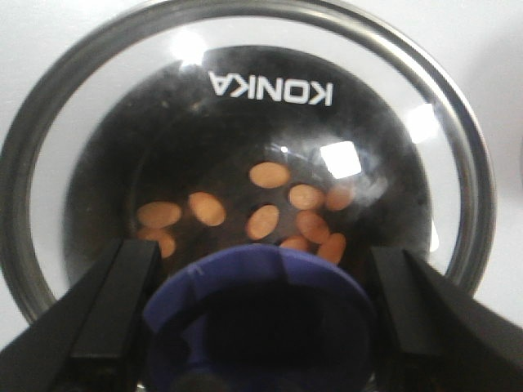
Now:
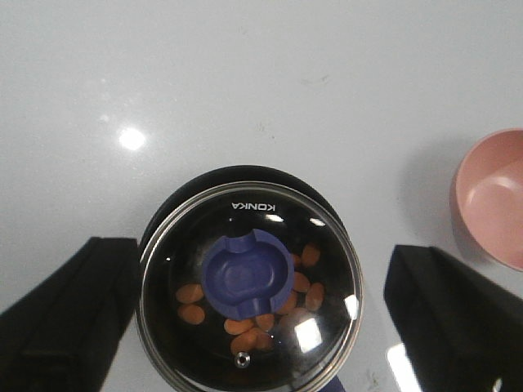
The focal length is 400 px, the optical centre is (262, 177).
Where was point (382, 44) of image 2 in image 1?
out of view
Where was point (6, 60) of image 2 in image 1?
out of view
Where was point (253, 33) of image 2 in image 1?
out of view
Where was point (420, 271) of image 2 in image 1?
on the gripper
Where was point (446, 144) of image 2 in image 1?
out of view
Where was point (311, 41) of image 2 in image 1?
out of view
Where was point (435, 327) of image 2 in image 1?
on the gripper
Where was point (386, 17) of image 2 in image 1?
out of view
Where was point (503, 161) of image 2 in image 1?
out of view
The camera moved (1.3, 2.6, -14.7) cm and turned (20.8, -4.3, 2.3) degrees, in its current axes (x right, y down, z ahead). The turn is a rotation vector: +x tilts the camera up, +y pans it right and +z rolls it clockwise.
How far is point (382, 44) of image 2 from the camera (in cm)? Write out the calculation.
In image 1: out of view, so can't triangulate
Depth by eye ≈ 47.2 cm
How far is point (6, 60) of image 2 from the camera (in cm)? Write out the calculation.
In image 1: out of view, so can't triangulate
Depth by eye ≈ 45.8 cm
